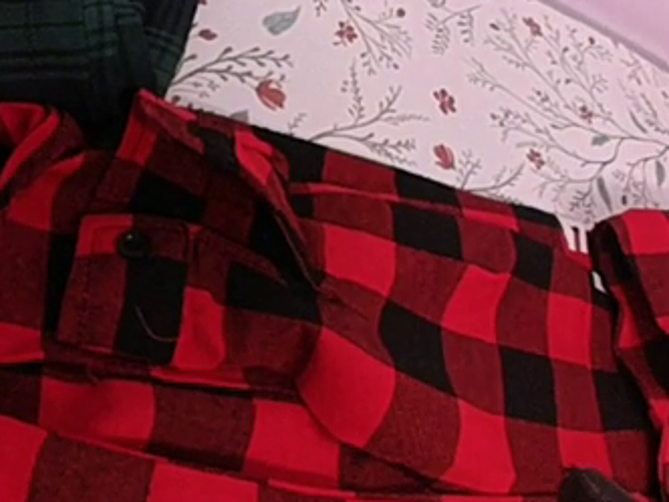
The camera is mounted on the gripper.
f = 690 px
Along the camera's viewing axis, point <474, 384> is 302 mm out.
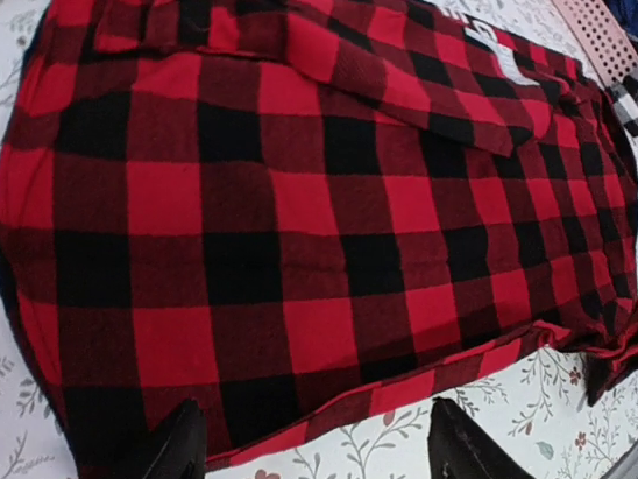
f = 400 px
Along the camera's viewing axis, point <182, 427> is 79 mm out.
